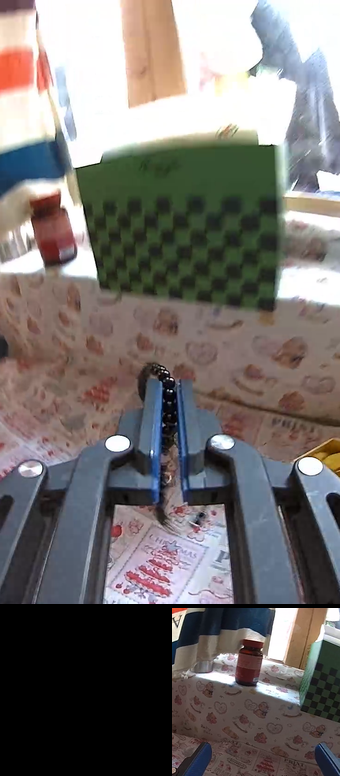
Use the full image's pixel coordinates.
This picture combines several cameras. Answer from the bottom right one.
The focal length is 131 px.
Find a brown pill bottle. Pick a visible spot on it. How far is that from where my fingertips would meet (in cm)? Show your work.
Where the fingertips would meet: at (261, 740), depth ≈ 13.1 cm
Brown pill bottle: at (249, 663), depth ≈ 26.4 cm
Ahead = object depth - fingertip depth = 26.4 - 13.1 = 13.3 cm
Right of the fingertips ≈ -2.6 cm
Down from the fingertips ≈ -12.5 cm
Straight-line distance = √(ahead² + right² + down²) = √(13.3² + (-2.6)² + (-12.5)²) = 18.4 cm
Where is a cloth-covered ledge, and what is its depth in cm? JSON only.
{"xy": [220, 700], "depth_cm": 28.6}
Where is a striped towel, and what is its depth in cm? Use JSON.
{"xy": [195, 617], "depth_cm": 16.5}
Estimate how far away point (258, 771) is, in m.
0.252
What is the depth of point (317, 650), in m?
0.194
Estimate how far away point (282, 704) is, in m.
0.258
